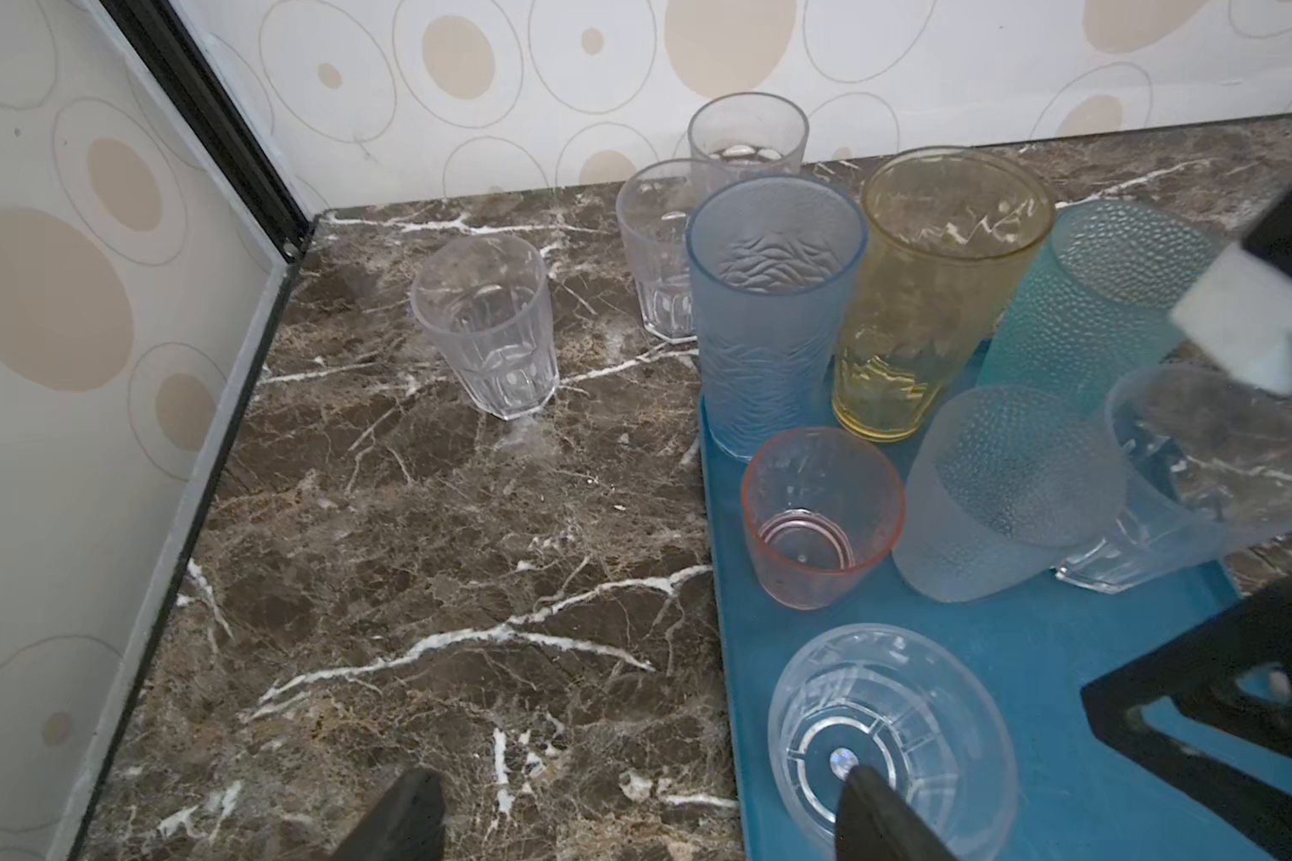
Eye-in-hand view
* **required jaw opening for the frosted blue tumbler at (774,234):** 7.1 centimetres
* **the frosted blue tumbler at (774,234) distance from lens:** 29.9 centimetres
